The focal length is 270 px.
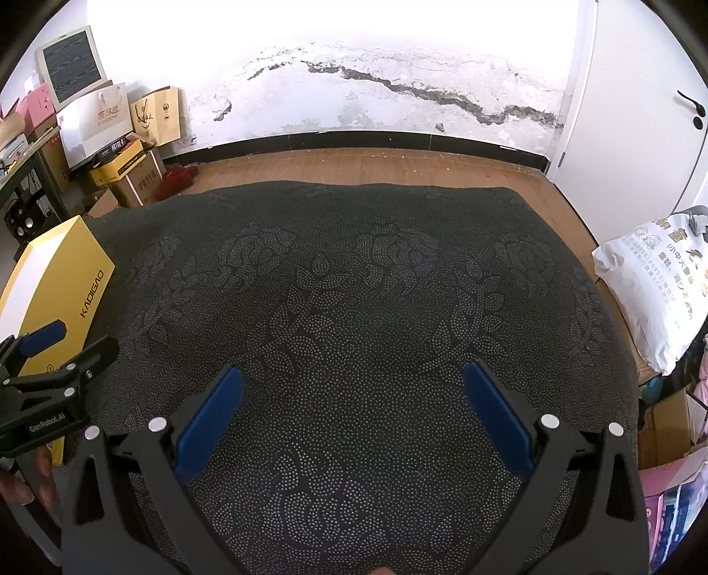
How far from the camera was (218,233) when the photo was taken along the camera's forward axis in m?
0.32

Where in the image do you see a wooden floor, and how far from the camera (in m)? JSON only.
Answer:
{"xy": [375, 163], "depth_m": 1.270}

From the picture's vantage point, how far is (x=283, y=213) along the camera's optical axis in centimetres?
33.3

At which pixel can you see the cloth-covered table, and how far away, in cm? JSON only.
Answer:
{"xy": [554, 265], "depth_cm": 28.0}

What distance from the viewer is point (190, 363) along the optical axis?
212 mm

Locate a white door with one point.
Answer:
[641,110]

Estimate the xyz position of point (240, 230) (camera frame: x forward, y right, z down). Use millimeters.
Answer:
(316, -145, -75)

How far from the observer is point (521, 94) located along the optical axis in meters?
1.00

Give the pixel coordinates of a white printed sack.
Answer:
[655,283]

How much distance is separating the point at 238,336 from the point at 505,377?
0.24m

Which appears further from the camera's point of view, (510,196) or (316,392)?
(510,196)

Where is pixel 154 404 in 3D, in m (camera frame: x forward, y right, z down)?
(0.185, -0.188, 0.107)

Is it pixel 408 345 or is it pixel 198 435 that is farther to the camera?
pixel 408 345

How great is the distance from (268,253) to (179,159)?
170.7 cm

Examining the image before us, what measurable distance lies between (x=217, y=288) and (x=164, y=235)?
165 millimetres

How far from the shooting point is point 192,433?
0.06 m

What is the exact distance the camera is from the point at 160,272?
28.0 centimetres

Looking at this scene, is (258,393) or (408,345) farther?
(408,345)

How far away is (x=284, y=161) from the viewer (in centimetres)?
131.9

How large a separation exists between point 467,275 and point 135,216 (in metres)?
0.54

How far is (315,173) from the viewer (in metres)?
1.23
